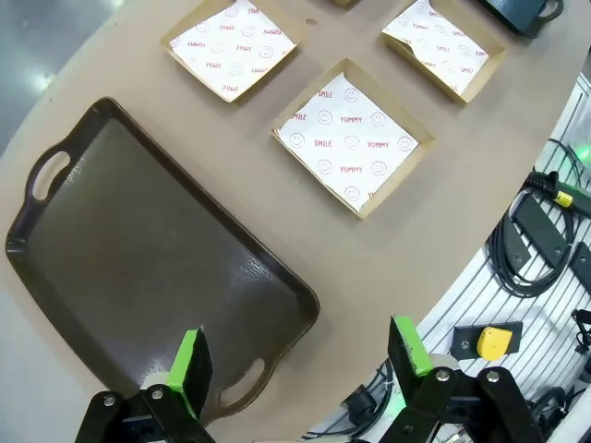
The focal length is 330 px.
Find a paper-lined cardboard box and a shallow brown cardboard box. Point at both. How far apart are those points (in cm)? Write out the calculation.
Paper-lined cardboard box: pixel (345, 128), depth ≈ 38.4 cm
Shallow brown cardboard box: pixel (355, 74), depth ≈ 37.5 cm
Gap in the image plane ≈ 7.1 cm
Depth gap = 38.4 − 37.5 = 0.9 cm
Distance = √(gap in the image plane² + depth gap²) = √(7.1² + 0.9²) = 7.2 cm
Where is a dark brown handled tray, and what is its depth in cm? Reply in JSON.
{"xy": [127, 256], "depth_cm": 37.9}
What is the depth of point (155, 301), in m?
0.378
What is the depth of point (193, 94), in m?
0.387
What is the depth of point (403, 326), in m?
0.125
